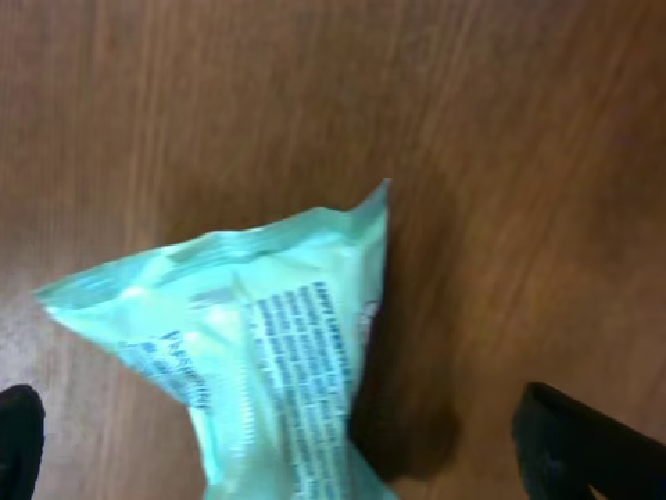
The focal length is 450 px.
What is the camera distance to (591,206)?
134mm

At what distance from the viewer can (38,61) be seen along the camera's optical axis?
0.346 ft

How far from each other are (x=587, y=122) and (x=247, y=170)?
92 millimetres

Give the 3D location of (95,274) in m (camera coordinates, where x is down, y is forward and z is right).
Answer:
(0.005, 0.098, -0.054)

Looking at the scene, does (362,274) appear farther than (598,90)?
No

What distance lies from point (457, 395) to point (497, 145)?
7.9 cm

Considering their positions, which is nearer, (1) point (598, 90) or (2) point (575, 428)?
(2) point (575, 428)

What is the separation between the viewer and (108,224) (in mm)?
119

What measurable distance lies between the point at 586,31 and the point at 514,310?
0.255 ft

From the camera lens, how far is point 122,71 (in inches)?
4.28

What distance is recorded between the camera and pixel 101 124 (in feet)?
0.366

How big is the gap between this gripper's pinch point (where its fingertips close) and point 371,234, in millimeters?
43

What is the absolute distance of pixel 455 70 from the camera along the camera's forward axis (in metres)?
0.118

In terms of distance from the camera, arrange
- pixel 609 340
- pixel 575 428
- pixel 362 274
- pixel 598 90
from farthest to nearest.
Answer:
pixel 609 340 > pixel 598 90 > pixel 362 274 > pixel 575 428

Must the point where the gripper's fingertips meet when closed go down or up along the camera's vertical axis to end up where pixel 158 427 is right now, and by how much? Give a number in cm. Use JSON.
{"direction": "down", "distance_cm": 2.3}

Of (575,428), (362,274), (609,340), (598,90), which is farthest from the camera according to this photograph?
(609,340)

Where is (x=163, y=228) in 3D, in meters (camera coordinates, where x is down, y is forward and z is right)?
(-0.006, 0.121, -0.047)

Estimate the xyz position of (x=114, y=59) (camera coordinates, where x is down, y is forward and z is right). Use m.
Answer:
(-0.048, 0.108, -0.054)

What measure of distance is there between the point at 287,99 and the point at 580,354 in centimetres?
12.0

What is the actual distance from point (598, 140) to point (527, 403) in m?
0.078

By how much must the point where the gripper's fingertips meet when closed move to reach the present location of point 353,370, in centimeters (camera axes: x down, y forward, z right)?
(-0.9, 0.1, 1.3)

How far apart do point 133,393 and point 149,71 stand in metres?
0.095

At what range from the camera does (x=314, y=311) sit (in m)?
0.095

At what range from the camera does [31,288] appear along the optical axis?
12.2 cm

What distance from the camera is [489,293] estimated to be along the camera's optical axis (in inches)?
5.46

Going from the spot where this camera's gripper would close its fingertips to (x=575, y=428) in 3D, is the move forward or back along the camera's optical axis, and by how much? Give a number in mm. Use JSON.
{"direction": "back", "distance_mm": 17}

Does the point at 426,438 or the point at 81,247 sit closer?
the point at 81,247
